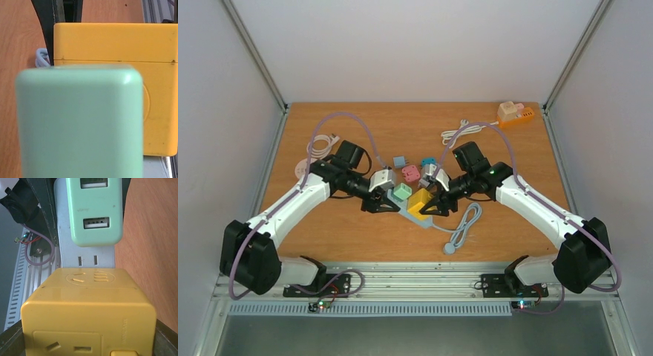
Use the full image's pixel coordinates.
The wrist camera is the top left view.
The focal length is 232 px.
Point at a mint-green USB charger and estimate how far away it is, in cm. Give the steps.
Pixel: (80, 153)
Edges: (22, 165), (143, 164)
Span in the image = sqrt((143 - 22)^2 + (165 - 164)^2) = 121 px
Real span: about 3.2 cm
Distance from the camera = focal length * real span / span in the image = 232 * 3.2 / 121 = 6.1 cm
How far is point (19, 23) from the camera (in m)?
0.41
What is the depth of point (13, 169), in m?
0.27
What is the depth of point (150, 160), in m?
0.10
